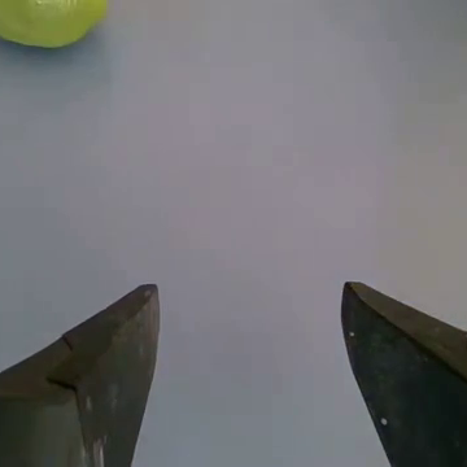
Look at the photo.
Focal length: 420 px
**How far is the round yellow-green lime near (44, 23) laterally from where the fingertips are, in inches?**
Left by 3.0 inches.

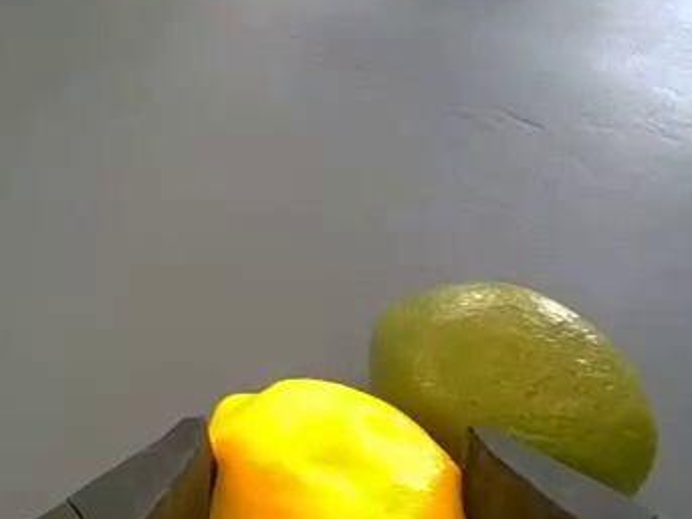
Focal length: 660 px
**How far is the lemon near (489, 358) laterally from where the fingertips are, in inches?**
Right by 1.2 inches.

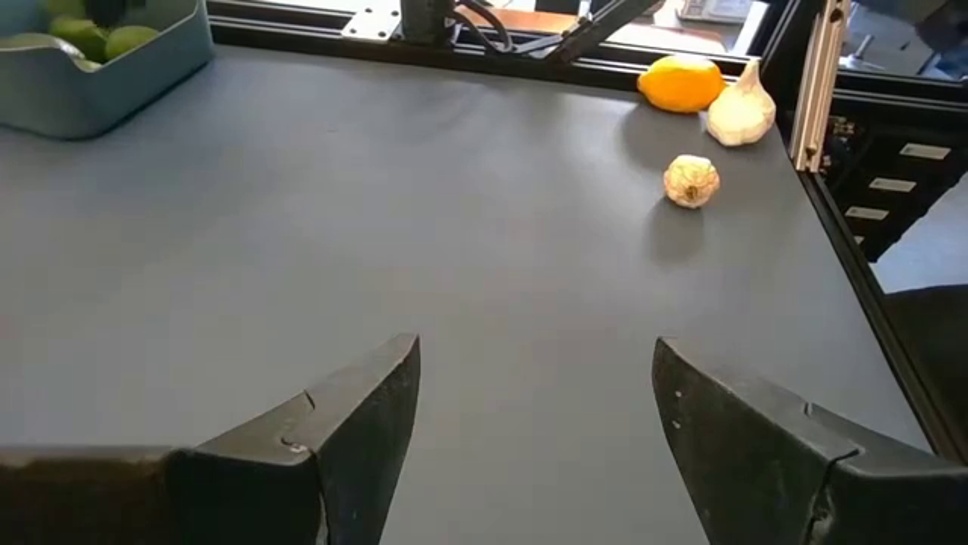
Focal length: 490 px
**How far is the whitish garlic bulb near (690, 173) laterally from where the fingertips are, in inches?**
Right by 5.5 inches.

